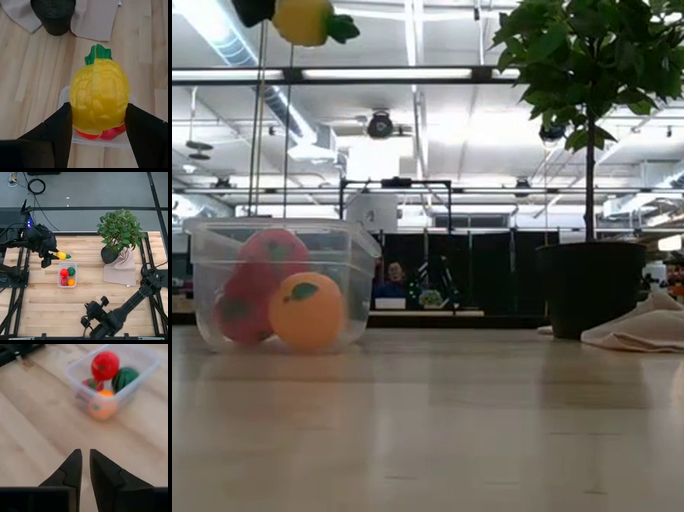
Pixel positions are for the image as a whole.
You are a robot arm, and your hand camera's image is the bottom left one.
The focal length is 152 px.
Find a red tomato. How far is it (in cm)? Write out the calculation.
Pixel: (105, 365)
Endpoints: (91, 372), (118, 359)
Apparent size = sqrt((118 - 91)**2 + (372 - 359)**2) = 30 px
Actual size ~ 6.0 cm
Distance from the camera = focal length * actual size / apparent size = 152 * 6.0 / 30 = 30.4 cm
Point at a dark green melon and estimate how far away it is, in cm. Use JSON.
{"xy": [124, 378], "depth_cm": 30.8}
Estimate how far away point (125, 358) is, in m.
0.348
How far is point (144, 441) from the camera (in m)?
0.292
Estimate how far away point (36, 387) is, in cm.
39.2
